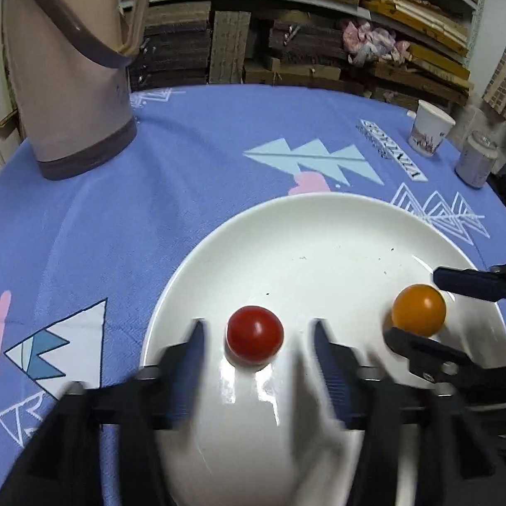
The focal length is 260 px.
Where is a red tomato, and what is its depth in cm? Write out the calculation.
Pixel: (255, 334)
Edges: (225, 332), (283, 342)
Apparent size = sqrt((283 - 225)**2 + (342 - 332)**2) = 59 px
True size ~ 3.0 cm
Distance from the camera = focal length * true size / apparent size = 260 * 3.0 / 59 = 13.2 cm
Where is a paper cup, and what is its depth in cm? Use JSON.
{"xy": [431, 129], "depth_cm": 30.8}
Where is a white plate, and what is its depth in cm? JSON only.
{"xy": [325, 226], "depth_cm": 19.0}
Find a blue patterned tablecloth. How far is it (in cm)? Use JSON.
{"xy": [192, 152], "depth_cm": 27.1}
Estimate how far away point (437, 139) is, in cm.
31.7
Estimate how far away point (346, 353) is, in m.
0.092
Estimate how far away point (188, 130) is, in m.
0.300
